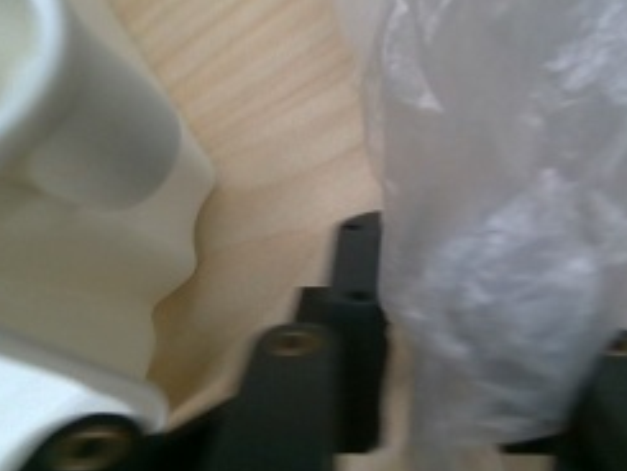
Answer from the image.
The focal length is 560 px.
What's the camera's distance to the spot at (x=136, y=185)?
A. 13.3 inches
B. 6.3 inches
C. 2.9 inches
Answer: C. 2.9 inches
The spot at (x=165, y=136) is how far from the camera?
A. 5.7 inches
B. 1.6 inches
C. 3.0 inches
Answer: C. 3.0 inches
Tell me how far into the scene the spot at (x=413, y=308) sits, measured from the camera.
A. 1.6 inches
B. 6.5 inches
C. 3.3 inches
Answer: C. 3.3 inches
